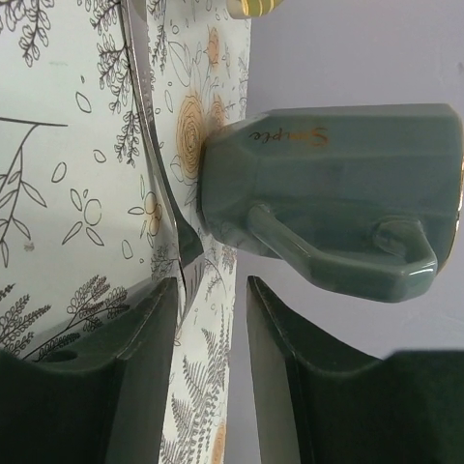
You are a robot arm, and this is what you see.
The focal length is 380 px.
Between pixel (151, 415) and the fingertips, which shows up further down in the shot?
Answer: Pixel (151, 415).
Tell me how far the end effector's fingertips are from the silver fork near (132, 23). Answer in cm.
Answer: 9.4
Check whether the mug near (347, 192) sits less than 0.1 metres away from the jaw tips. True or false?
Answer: True.
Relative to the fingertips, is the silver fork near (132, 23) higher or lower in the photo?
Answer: Higher.
